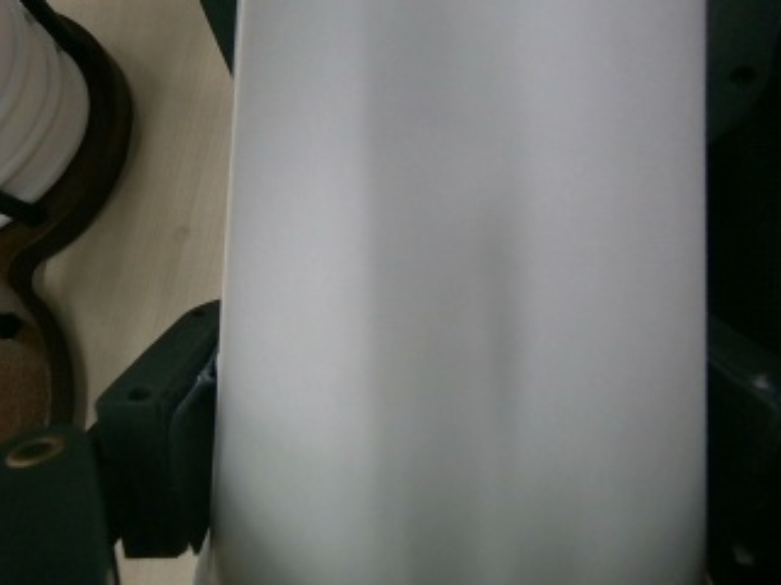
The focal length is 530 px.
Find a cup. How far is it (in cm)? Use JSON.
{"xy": [457, 293], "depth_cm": 5.6}
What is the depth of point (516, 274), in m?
0.056
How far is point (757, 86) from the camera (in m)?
0.069
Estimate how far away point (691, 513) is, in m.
0.065
